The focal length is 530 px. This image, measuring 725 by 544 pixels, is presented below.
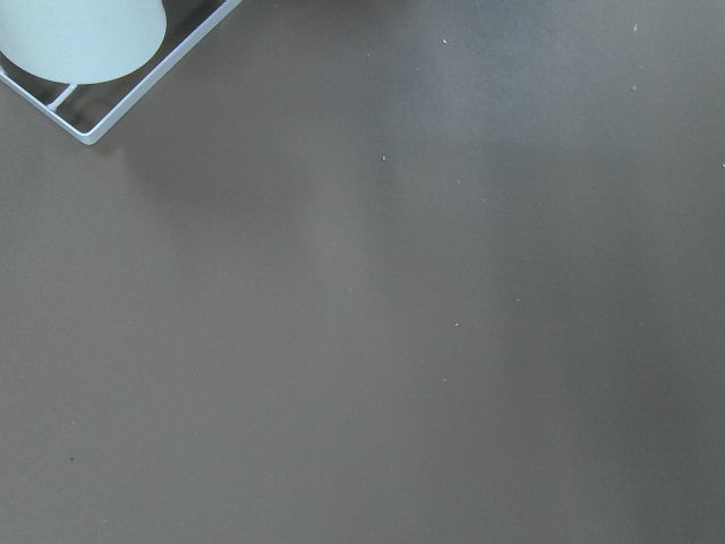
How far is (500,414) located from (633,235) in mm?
192

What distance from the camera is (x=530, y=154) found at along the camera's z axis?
16.30 inches

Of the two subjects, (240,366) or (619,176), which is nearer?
(240,366)

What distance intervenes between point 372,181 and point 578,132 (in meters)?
0.189

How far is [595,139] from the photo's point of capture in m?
0.436

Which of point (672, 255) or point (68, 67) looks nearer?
point (68, 67)

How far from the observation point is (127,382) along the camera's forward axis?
0.304 m

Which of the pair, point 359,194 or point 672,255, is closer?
point 359,194

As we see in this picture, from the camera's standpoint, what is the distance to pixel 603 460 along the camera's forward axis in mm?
395

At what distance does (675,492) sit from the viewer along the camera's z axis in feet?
1.349

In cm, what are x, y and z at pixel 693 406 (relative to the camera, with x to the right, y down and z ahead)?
(27.0, 10.7, 42.9)

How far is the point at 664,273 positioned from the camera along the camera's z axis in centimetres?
43.9

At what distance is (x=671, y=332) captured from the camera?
432 millimetres

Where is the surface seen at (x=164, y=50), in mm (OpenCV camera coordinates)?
(-127, -144, 337)

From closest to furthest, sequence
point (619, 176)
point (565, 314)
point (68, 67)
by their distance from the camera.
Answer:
point (68, 67), point (565, 314), point (619, 176)

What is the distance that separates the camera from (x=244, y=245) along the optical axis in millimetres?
336

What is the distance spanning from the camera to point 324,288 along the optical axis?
0.348m

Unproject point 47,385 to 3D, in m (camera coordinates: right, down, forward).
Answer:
(-0.176, 0.062, 0.292)

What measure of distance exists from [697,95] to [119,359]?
20.72 inches

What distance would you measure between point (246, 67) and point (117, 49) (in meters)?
0.130

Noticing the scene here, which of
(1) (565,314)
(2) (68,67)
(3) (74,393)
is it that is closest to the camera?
(2) (68,67)

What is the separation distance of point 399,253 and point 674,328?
0.248 m

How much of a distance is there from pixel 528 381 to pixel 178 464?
24.3 centimetres
